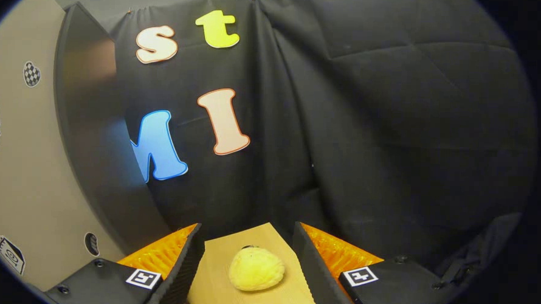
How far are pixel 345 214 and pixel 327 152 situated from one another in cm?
29.7

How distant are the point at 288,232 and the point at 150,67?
3.581 ft

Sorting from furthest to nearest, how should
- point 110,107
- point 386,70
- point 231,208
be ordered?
point 231,208 > point 386,70 > point 110,107

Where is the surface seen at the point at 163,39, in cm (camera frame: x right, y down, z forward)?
(-46.9, -58.8, 64.9)

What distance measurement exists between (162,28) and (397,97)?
1035 millimetres

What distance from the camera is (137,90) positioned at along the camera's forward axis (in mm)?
625

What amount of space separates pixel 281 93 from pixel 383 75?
1.503ft

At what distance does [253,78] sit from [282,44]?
0.241 meters

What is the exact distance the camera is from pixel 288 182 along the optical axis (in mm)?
878

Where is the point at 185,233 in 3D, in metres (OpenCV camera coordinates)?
(-0.060, 0.069, 0.122)

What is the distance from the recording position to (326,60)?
2.210 feet

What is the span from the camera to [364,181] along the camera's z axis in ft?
2.169

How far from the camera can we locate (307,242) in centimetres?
11.4

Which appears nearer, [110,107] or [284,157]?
[110,107]

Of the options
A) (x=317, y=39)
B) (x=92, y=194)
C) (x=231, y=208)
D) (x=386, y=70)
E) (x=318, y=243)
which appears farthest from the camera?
(x=231, y=208)

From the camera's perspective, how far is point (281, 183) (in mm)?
884

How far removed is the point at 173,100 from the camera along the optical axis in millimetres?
712

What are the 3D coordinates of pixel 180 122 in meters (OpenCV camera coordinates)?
(-0.367, -0.138, 0.734)

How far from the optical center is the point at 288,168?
0.869 metres

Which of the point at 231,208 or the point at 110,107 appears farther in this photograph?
the point at 231,208

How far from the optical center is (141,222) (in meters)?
0.383

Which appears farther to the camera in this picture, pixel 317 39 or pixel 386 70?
pixel 317 39

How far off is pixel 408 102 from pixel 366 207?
0.449 meters
